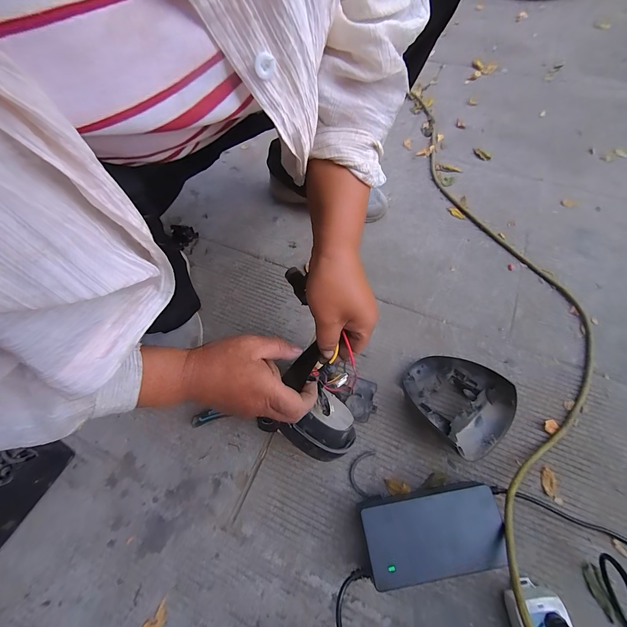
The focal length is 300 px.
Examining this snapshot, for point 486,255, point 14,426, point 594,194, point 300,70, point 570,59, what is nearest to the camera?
point 300,70

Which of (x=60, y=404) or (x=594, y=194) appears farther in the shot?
(x=594, y=194)

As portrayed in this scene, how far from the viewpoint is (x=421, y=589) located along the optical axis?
0.36 metres

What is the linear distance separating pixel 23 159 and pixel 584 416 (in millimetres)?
641

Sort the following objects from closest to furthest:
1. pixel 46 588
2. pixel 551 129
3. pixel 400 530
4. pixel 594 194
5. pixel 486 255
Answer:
pixel 400 530 → pixel 46 588 → pixel 486 255 → pixel 594 194 → pixel 551 129

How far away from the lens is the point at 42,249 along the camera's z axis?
0.456 ft

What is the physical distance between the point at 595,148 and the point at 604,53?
486 mm

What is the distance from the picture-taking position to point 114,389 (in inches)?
10.11

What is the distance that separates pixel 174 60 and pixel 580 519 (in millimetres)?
606

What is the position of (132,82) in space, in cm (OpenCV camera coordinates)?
(-9.0, -11.5, 15.2)

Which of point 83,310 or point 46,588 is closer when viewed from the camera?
point 83,310

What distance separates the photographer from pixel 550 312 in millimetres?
508

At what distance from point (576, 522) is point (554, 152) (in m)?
0.73

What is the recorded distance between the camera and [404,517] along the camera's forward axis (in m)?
0.35

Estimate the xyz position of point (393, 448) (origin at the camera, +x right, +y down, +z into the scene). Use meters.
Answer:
(0.112, 0.189, 0.427)

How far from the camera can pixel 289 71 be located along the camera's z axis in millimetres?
183

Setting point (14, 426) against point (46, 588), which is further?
point (46, 588)

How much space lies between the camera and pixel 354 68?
0.23 m

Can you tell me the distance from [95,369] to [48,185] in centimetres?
10.7

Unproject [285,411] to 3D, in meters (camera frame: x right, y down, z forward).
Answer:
(-0.027, 0.094, 0.293)

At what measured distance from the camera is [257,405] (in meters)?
0.29

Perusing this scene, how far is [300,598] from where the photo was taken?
36.3 cm

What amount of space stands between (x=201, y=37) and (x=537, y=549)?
0.59 meters
